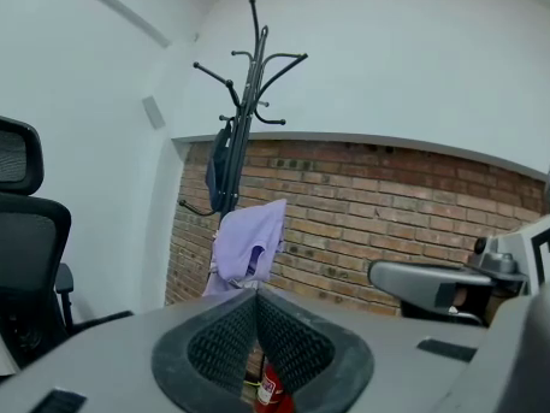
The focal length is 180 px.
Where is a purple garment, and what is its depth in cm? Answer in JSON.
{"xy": [249, 237], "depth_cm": 35.3}
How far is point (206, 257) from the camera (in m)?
1.07
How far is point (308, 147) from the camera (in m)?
0.85
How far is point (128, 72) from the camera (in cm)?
88.3
